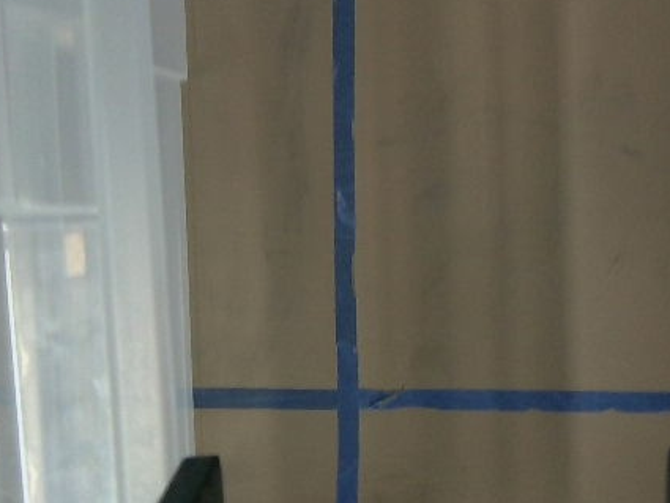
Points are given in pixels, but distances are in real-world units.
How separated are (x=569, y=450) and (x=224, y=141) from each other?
217mm

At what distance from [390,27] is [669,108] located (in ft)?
0.429

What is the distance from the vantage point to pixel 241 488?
366 millimetres

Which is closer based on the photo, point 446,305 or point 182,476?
point 182,476

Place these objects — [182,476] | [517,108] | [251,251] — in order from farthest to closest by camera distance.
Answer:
1. [251,251]
2. [517,108]
3. [182,476]

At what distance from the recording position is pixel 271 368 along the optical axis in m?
0.356

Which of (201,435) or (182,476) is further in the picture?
(201,435)

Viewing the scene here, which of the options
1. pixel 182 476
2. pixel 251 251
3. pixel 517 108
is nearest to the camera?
pixel 182 476

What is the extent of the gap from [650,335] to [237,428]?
19.9 cm

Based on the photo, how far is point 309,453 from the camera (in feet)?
1.181

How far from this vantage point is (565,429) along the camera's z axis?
34.3cm

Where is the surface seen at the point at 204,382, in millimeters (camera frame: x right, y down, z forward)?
(-62, 62, 361)

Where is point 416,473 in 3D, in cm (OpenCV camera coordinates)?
(3.9, 10.6, 35.5)

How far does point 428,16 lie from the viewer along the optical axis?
32.4 cm

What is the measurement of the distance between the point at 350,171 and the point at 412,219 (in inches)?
1.43

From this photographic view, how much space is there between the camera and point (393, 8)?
12.80 inches

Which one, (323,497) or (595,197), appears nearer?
(595,197)

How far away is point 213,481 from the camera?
0.142 meters

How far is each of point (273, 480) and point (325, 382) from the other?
5.5cm

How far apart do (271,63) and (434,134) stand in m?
0.082

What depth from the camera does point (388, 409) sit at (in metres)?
0.352

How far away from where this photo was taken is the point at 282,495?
364mm

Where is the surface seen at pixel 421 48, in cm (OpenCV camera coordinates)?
(3.9, -9.2, 32.6)
